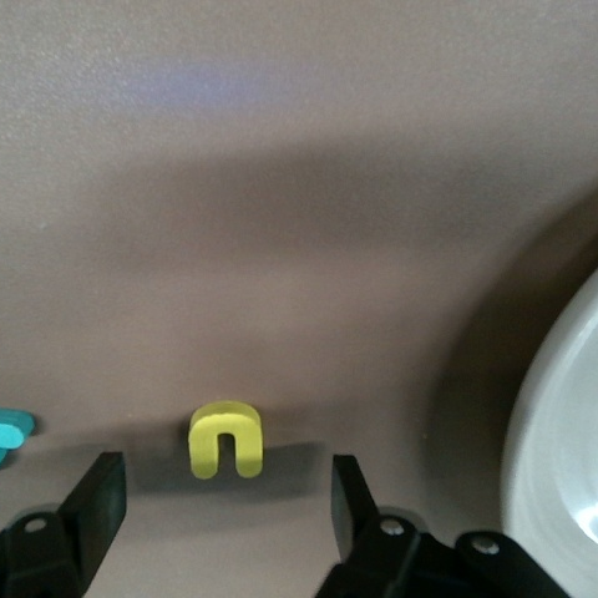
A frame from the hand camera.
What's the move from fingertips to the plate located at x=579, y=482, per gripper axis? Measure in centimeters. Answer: Should be 11.8cm to the right, 0.2cm down and 0.3cm back.
